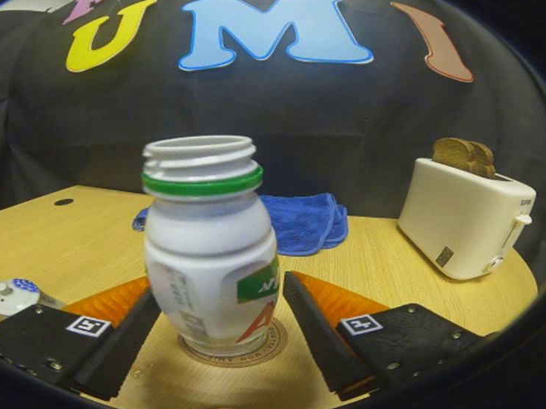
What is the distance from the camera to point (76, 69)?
381 mm

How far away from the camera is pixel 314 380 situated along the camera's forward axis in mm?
122

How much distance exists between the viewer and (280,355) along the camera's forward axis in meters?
0.146

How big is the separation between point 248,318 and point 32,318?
0.098 m

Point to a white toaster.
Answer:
(464, 219)

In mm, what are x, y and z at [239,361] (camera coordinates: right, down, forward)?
(-15, 121, 132)

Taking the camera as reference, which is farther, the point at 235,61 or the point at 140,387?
the point at 235,61

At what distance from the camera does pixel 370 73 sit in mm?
340

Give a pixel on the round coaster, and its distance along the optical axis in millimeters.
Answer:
[276,346], 151 millimeters

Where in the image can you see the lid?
(13,295)

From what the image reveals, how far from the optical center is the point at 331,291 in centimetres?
11.5

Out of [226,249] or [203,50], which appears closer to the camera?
[226,249]

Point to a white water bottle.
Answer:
[208,253]

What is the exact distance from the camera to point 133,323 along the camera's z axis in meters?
0.075

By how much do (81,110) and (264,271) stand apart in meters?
0.656

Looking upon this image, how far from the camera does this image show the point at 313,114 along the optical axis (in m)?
0.388

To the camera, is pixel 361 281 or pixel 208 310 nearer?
pixel 208 310

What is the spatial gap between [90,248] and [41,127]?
534 mm

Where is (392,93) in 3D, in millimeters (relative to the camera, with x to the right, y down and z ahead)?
(220, -211, 346)

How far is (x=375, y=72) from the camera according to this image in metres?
0.338

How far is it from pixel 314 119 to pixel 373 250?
253mm
